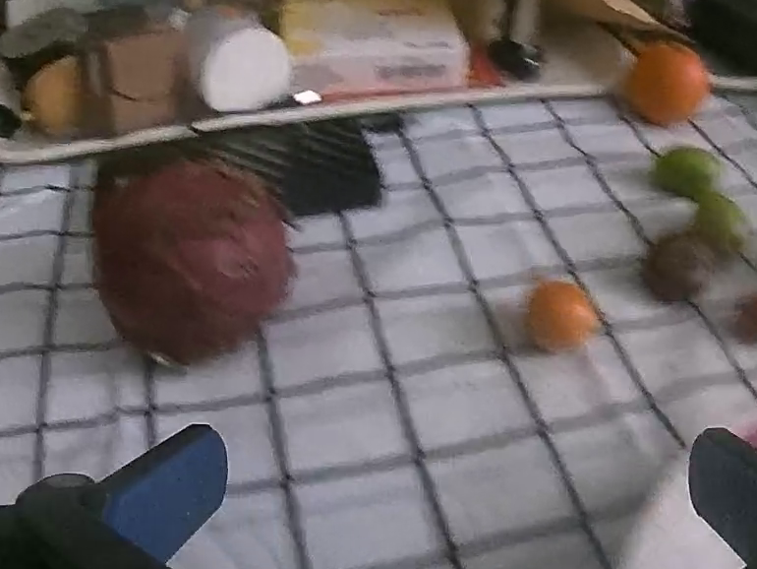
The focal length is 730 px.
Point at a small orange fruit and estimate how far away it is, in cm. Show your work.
Pixel: (669, 79)
Edge pixels: (633, 61), (700, 106)
Size in pixels = √((700 − 633)² + (106 − 61)²) = 81 px
Real size ≈ 4.9 cm
Depth = focal length × real size ÷ size in pixels = 730 × 4.9 ÷ 81 = 44.2 cm
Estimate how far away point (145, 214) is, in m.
0.237
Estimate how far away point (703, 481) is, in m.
0.123
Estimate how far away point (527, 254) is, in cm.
33.7
